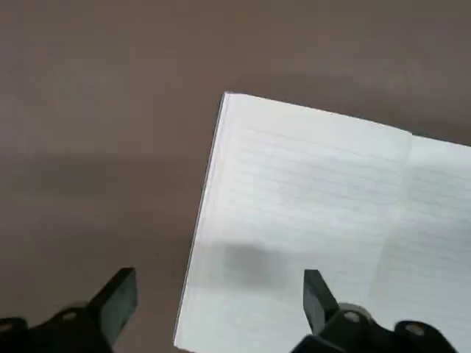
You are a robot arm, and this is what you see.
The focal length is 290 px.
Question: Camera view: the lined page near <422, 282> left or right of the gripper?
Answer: right

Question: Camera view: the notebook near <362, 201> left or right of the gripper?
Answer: right

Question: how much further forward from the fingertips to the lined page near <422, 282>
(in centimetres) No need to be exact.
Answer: 6

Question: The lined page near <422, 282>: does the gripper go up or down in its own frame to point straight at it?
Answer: down

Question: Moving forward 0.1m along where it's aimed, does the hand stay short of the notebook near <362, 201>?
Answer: No.

